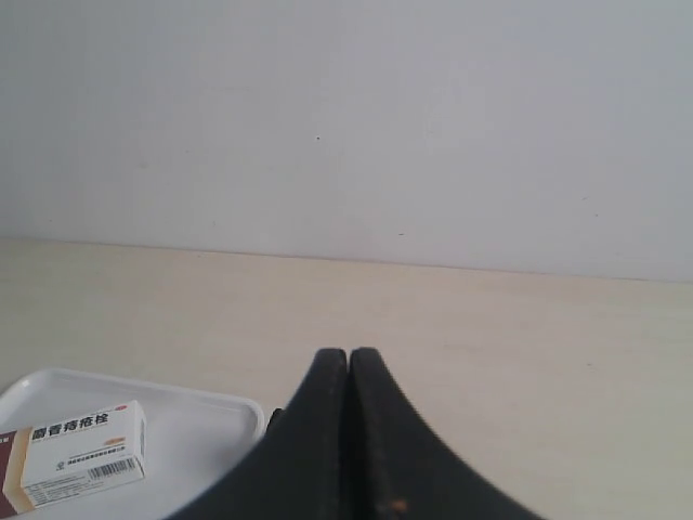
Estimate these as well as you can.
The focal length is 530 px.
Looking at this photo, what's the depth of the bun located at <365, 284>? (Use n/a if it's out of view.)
n/a
Point to the medicine box, then give the depth in millimeters. (Use n/a if it's out of view.)
<76, 456>, 421 mm
Tell me: the point at <362, 426> or the point at <486, 157>, which is nearer the camera?
The point at <362, 426> is closest.
Please report the distance between the lens and the point at <563, 466>.
Its depth is about 407 mm.
